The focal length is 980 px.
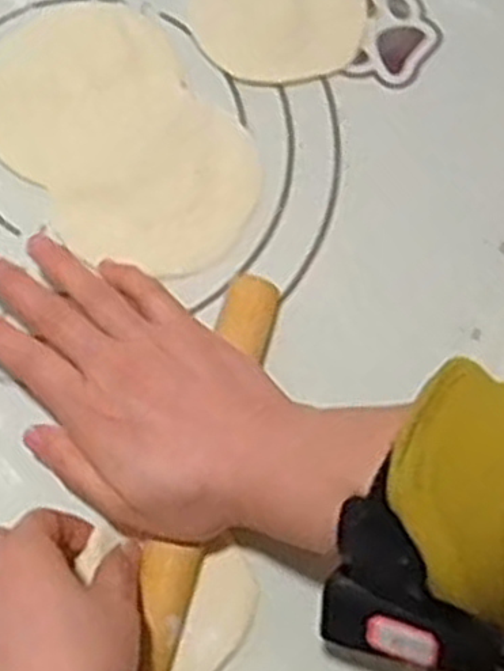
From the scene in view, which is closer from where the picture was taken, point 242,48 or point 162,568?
point 162,568

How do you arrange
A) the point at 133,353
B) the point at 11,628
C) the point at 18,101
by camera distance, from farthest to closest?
the point at 18,101 > the point at 133,353 > the point at 11,628

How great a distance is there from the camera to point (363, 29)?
549 mm

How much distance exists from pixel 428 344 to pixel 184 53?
0.680ft

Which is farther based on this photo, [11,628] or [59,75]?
[59,75]

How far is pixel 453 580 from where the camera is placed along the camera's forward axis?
350mm

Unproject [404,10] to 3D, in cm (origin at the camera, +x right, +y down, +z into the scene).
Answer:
(8.7, -18.6, 56.1)

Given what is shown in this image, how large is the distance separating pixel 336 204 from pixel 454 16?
0.443ft

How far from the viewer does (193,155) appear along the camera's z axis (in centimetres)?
52.2

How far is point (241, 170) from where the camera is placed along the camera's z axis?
0.523 m

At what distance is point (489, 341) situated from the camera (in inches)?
20.33

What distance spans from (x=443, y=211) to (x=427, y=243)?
21 millimetres

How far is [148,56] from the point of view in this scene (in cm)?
53.5

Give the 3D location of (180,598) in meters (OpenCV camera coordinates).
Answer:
(-0.033, 0.117, 0.446)

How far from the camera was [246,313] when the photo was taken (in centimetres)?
48.3

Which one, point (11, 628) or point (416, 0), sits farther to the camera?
point (416, 0)

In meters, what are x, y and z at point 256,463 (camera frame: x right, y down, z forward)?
(0.001, 0.052, 0.406)

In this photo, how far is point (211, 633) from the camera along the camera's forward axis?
46.7cm

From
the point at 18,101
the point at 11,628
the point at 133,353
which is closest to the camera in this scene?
the point at 11,628

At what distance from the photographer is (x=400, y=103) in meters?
0.547

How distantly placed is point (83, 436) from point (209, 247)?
12.9 centimetres

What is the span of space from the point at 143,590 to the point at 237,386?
99 millimetres

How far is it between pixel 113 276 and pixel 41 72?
131mm
